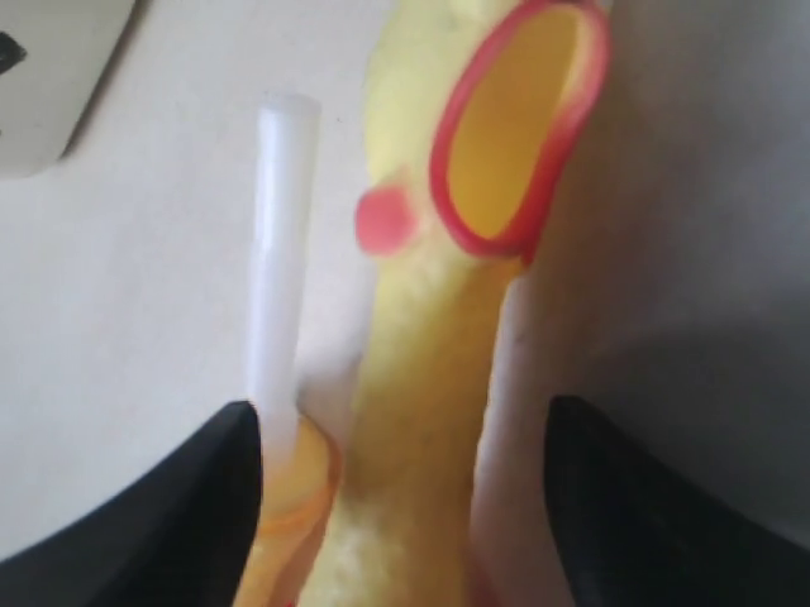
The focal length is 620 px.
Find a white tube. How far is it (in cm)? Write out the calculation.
Position in the image: (291, 116)
Endpoints: (265, 457), (290, 95)
Apparent span = sqrt((290 - 265)**2 + (457 - 95)**2) = 363 px
Physical span ~ 9.4 cm
Depth = focal length * physical span / apparent span = 620 * 9.4 / 363 = 16.1 cm
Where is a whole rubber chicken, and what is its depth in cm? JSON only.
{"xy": [485, 85], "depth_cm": 7.9}
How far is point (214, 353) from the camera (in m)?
0.207
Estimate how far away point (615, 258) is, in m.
0.116
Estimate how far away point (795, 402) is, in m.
0.100
